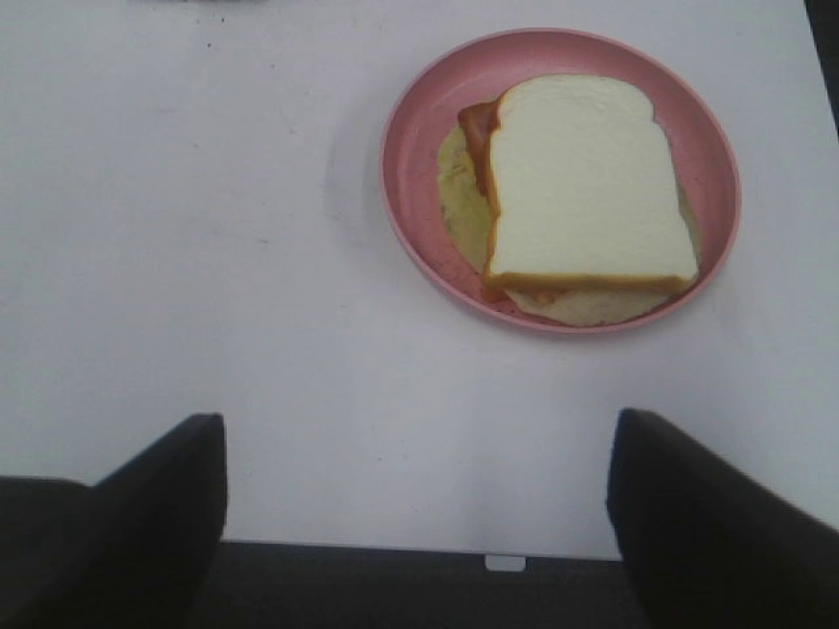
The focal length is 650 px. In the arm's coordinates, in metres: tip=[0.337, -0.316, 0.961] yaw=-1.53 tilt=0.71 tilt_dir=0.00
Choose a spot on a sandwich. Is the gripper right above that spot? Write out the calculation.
Sandwich: at (582, 182)
Where the gripper would land: (390, 500)
Offset right in the image: about 0.101 m
Offset up in the image: about 0.163 m
Image right, in the arm's axes = (cos(yaw), sin(yaw)) = (cos(-1.53), sin(-1.53)) = (0.041, -0.999)
Image up, in the arm's axes = (-sin(yaw), cos(yaw)) = (0.999, 0.041)
Move = offset right * image right + offset up * image up = 0.101 * (0.041, -0.999) + 0.163 * (0.999, 0.041) = (0.167, -0.094) m
Goal = tip + move = (0.337, -0.316) + (0.167, -0.094) = (0.504, -0.410) m
Distance to move = sqrt(0.167^2 + (-0.094)^2) = 0.192 m
Lined up (within 0.02 m)? 0.192 >= 0.02, so no
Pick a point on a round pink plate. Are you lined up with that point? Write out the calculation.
Round pink plate: at (421, 118)
Where the gripper would land: (390, 500)
Offset right in the image: about 0.016 m
Offset up in the image: about 0.230 m
Image right, in the arm's axes = (cos(yaw), sin(yaw)) = (cos(-1.53), sin(-1.53)) = (0.041, -0.999)
Image up, in the arm's axes = (-sin(yaw), cos(yaw)) = (0.999, 0.041)
Move = offset right * image right + offset up * image up = 0.016 * (0.041, -0.999) + 0.230 * (0.999, 0.041) = (0.230, -0.007) m
Goal = tip + move = (0.337, -0.316) + (0.230, -0.007) = (0.567, -0.323) m
Distance to move = sqrt(0.230^2 + (-0.007)^2) = 0.230 m
Lined up (within 0.02 m)? 0.230 >= 0.02, so no
